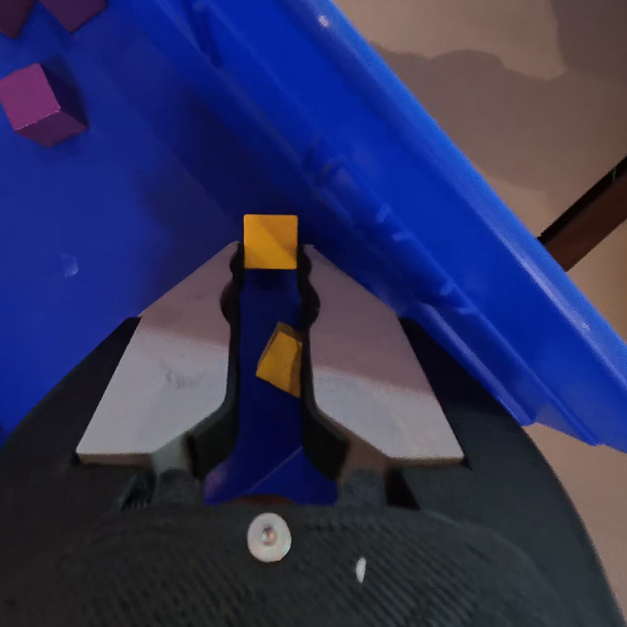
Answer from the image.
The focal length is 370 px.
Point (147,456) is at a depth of 6.3 cm.
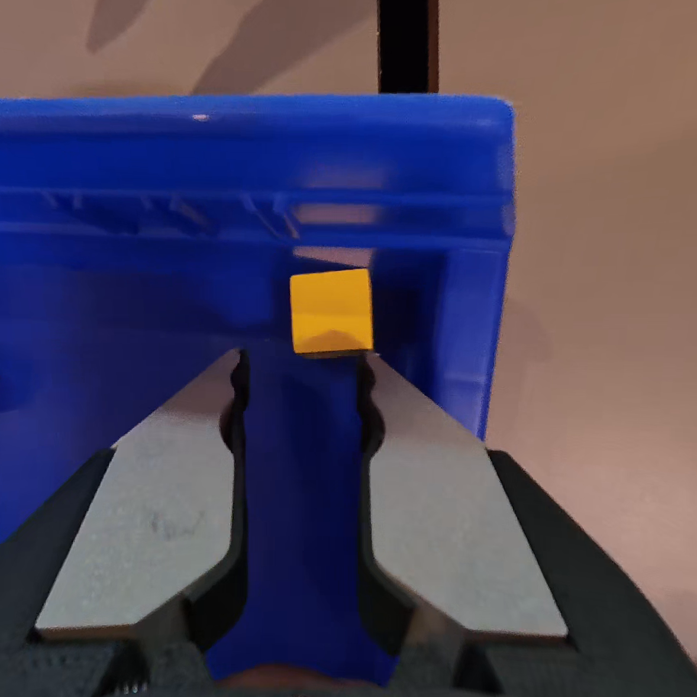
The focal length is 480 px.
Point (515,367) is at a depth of 17.6 cm.
